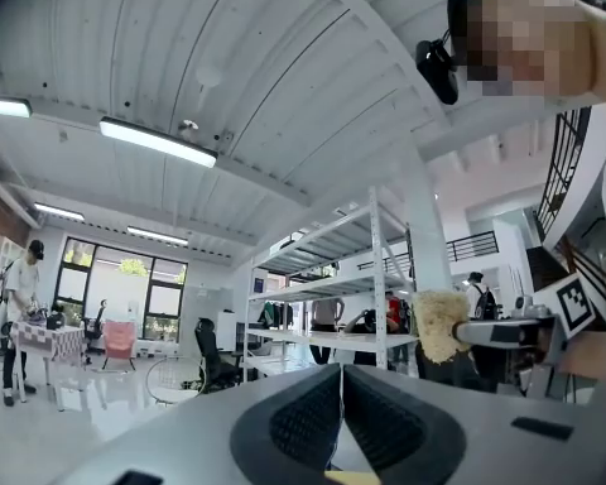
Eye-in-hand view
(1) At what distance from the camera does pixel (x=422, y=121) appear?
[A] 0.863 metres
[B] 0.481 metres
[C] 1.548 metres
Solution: C
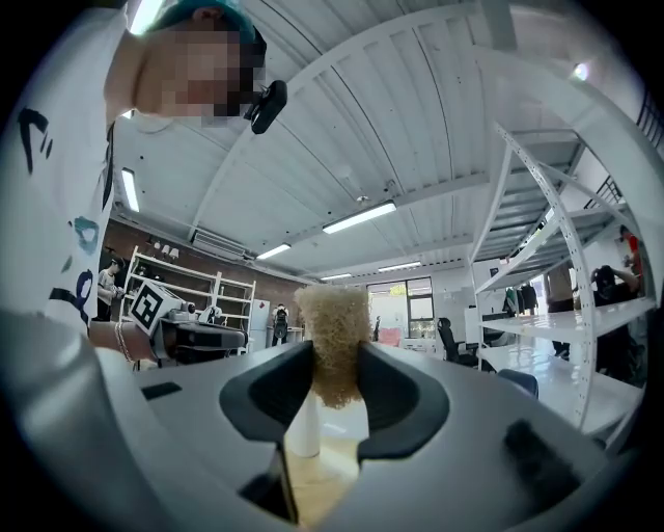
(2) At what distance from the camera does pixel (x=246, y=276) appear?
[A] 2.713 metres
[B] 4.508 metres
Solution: B
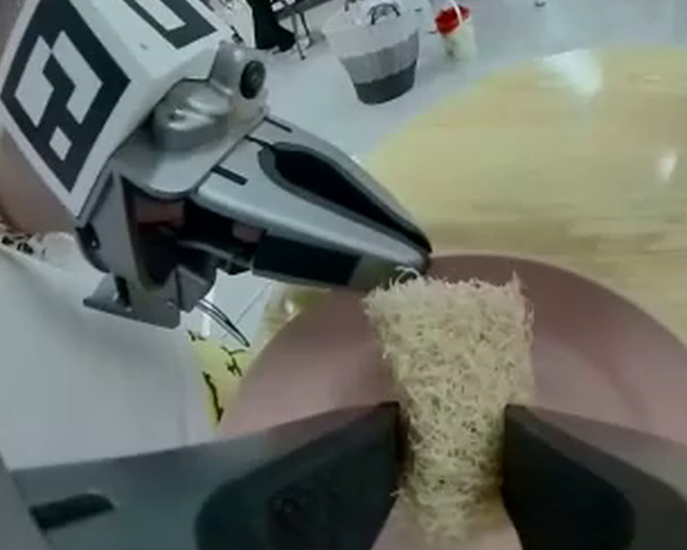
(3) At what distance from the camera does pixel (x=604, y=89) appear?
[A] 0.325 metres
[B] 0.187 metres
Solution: B
